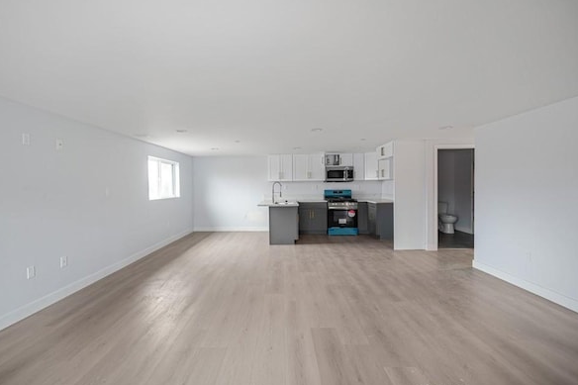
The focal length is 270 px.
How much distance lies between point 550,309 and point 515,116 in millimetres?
2358

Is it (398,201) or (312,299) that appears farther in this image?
(398,201)

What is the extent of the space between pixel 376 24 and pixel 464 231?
7.79 meters

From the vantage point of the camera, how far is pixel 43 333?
2476 mm

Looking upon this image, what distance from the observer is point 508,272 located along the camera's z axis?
153 inches

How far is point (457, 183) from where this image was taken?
7.72 meters

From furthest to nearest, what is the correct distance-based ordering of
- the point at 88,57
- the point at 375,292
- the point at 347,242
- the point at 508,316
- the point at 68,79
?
1. the point at 347,242
2. the point at 375,292
3. the point at 508,316
4. the point at 68,79
5. the point at 88,57

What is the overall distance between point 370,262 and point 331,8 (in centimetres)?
424

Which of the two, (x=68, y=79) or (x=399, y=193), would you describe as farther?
(x=399, y=193)

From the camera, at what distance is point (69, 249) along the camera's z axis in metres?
3.38

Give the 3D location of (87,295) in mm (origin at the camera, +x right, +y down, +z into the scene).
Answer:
(-2513, 1281, 3324)

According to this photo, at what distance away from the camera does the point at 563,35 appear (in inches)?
68.0

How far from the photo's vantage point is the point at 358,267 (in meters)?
4.53

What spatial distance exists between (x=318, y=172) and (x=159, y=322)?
5751 millimetres

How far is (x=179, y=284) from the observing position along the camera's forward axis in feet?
12.2

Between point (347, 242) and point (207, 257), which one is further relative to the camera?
point (347, 242)

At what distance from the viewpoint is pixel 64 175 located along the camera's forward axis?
3.33 metres

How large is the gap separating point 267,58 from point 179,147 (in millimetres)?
4875

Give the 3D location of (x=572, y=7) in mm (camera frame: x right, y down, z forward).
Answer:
(1482, -970, 1472)

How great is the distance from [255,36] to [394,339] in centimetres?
259

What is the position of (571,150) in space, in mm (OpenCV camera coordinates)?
(3013, -446, 3018)

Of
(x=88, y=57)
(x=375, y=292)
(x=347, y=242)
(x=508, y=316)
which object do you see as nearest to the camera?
(x=88, y=57)

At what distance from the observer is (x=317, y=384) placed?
1869 millimetres
